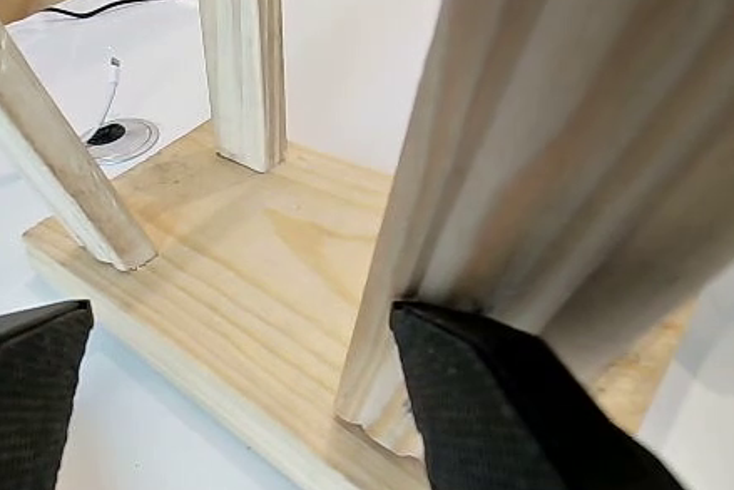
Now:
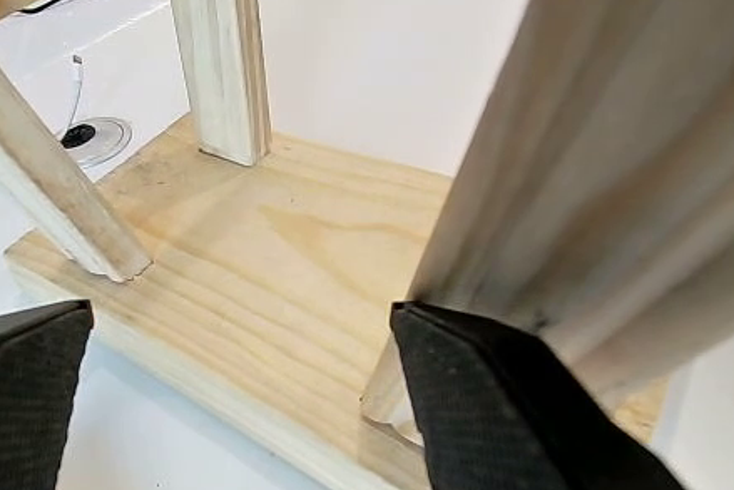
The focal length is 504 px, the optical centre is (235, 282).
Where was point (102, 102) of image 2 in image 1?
[135, 104]
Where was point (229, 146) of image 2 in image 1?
[245, 152]
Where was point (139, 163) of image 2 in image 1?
[158, 162]
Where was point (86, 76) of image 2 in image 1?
[121, 77]
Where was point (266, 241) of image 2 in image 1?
[268, 244]
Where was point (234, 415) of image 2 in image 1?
[216, 406]
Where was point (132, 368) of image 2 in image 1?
[128, 354]
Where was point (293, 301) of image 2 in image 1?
[284, 302]
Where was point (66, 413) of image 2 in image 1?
on the gripper
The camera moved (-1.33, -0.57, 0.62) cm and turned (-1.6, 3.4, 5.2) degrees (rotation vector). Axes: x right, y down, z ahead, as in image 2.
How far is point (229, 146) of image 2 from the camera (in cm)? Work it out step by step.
Match in image 1: (245, 152)
Lens distortion: small
Corrected for the turn = (245, 152) rotated by (1.6, -3.4, -5.2) degrees = (203, 138)
Parallax in x = 203 - 229 = -26 px
Pixels from centre = 203 - 235 = -32 px
Depth = (focal length · move right - pixels from centre · move ahead) / parallax = (504 · (-1.33) - (-32) · 0.62) / (-26) = (-670.32 - (-19.84)) / (-26) = -650.48 / (-26) = 25.0 cm
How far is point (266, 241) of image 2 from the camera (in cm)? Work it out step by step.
Match in image 1: (268, 244)
Lens distortion: small
Corrected for the turn = (268, 244) rotated by (1.6, -3.4, -5.2) degrees = (234, 228)
Parallax in x = 234 - 266 = -32 px
Pixels from centre = 234 - 235 = -1 px
Depth = (focal length · move right - pixels from centre · move ahead) / parallax = (504 · (-1.33) - (-1) · 0.62) / (-32) = (-670.32 - (-0.62)) / (-32) = -669.7 / (-32) = 20.9 cm
